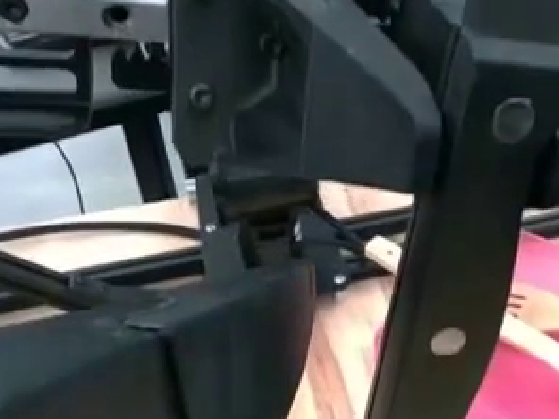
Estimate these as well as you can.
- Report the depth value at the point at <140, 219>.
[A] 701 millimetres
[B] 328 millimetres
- A
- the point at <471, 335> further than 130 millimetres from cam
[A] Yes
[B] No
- B
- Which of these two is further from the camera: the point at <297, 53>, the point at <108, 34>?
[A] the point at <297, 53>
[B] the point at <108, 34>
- B
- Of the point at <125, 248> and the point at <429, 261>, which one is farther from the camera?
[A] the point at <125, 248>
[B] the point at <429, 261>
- A
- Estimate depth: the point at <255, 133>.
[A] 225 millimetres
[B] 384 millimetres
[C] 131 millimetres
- C
